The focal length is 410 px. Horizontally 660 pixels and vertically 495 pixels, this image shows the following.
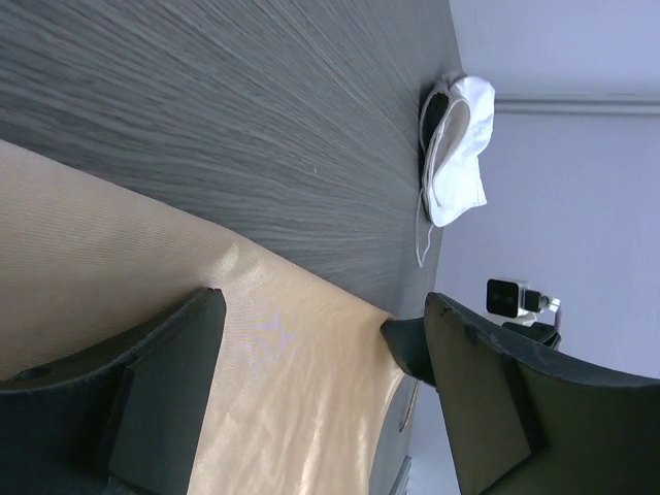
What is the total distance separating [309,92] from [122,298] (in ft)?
0.45

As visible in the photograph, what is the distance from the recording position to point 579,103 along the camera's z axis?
70.2cm

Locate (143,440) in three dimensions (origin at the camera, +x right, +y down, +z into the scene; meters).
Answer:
(-0.040, 0.041, 0.086)

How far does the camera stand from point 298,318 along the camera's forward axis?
22.9 centimetres

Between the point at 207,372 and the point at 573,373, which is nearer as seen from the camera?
the point at 573,373

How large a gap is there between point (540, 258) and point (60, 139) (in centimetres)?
77.7

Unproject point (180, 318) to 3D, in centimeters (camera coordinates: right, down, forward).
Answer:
(-4.2, 1.9, 11.3)

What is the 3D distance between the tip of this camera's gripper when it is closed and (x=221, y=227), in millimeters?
47

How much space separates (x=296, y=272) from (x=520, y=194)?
2.135 ft

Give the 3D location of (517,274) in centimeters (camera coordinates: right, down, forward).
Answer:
(34.3, 4.6, 74.4)

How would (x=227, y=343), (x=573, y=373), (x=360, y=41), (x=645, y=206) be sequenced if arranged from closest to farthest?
(x=573, y=373) < (x=227, y=343) < (x=360, y=41) < (x=645, y=206)

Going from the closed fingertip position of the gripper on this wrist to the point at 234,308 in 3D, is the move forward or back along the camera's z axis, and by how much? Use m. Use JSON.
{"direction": "forward", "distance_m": 0.021}

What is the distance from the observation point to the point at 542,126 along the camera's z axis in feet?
2.41

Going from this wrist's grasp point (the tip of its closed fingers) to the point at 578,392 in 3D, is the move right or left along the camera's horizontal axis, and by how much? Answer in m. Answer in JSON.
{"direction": "right", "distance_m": 0.040}

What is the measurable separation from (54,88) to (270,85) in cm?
9.4

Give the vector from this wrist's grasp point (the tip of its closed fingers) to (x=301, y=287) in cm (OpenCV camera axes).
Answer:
(-1.3, 0.3, 7.8)

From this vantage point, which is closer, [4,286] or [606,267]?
[4,286]

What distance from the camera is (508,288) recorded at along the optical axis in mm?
454

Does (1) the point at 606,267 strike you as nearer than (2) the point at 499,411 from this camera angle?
No

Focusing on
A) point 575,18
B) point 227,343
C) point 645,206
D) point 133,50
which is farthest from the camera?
point 645,206

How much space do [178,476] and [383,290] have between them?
0.31 meters

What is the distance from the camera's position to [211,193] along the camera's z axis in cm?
14.7

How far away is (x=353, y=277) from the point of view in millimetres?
310

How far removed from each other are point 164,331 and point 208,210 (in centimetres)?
5.7

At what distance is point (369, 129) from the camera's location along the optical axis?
295 mm

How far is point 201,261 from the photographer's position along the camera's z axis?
14.7 centimetres

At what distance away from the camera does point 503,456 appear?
84mm
